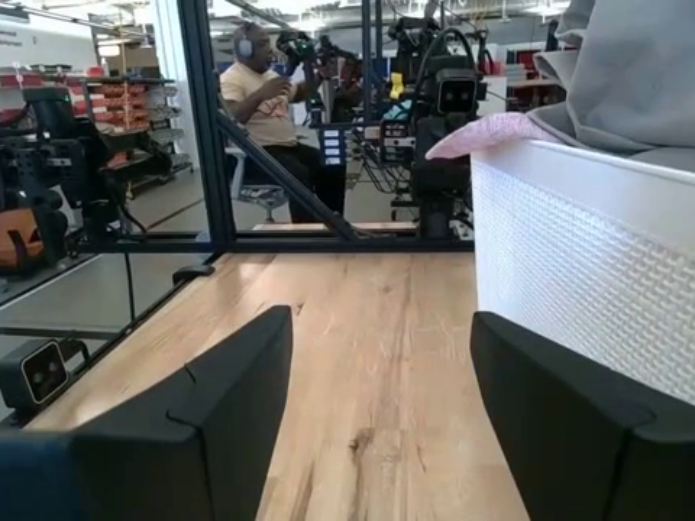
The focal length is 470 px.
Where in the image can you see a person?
(258, 100)

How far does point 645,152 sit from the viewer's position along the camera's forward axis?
0.743 feet

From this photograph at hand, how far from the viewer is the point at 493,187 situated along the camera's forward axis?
30.5cm

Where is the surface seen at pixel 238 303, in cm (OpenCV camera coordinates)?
(-14.6, 5.7, 62.0)

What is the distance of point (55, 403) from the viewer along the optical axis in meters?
0.413

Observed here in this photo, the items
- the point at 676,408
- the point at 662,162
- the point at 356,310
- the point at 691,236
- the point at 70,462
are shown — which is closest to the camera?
the point at 70,462

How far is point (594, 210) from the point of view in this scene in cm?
20.5

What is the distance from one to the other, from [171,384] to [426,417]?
13.65 inches

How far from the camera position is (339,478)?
32.7 cm

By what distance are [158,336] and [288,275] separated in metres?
0.230

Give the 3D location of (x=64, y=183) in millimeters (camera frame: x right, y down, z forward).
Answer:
(-440, -120, 711)

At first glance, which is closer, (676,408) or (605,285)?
(676,408)

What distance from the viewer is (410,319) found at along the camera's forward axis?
0.559 metres

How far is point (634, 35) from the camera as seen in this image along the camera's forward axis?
0.209 m

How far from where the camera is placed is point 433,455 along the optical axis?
346 mm

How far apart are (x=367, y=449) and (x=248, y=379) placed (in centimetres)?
30.3

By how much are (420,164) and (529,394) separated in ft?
1.784
